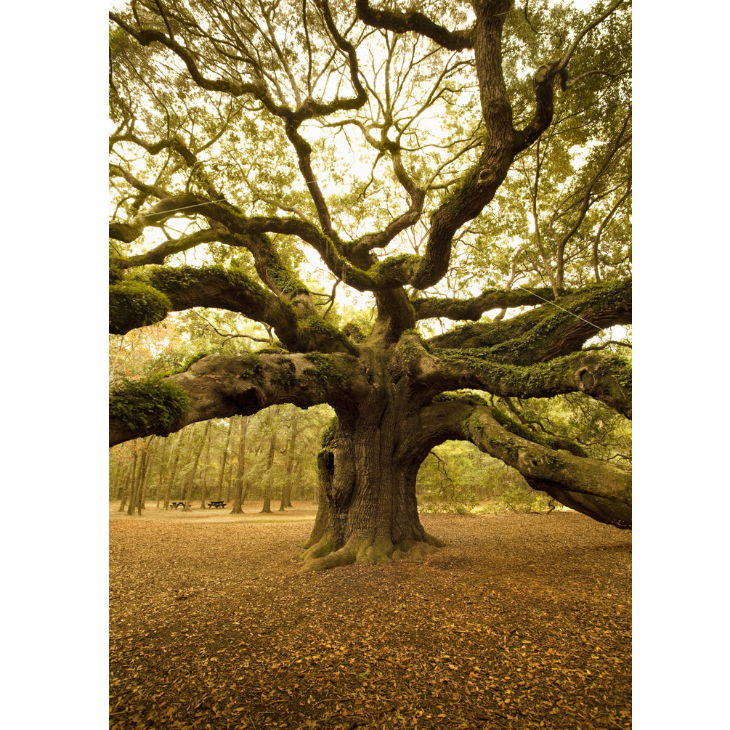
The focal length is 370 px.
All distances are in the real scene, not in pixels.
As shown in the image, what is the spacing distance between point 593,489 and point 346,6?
611cm

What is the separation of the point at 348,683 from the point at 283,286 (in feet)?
17.3

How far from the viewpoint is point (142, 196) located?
5.28m

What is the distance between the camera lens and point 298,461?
810 inches

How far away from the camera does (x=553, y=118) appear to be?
5.12 metres

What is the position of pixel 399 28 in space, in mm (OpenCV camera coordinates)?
(416, -4075, 4460)

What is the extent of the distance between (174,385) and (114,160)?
362 cm

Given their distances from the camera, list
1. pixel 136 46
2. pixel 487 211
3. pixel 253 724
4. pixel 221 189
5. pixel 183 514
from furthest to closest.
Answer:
pixel 183 514, pixel 487 211, pixel 221 189, pixel 136 46, pixel 253 724

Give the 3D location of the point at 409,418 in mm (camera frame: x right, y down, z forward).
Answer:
(754, 912, 6240)

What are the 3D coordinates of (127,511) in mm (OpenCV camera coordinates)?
(-9688, 5993, 15210)

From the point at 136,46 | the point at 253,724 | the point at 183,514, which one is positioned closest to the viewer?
the point at 253,724

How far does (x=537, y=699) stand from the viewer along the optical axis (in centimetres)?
224

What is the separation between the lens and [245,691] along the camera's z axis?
238cm

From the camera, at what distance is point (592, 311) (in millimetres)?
4844

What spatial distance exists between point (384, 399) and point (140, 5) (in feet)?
18.6

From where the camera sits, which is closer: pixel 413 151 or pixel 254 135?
pixel 254 135

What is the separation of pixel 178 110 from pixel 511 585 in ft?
23.5

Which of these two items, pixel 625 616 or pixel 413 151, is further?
pixel 413 151

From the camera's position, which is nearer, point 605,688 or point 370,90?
point 605,688

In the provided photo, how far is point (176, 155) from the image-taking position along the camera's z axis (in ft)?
16.7

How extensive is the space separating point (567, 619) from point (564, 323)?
364 cm

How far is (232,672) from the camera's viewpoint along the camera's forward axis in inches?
103

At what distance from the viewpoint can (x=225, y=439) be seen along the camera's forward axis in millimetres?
20719
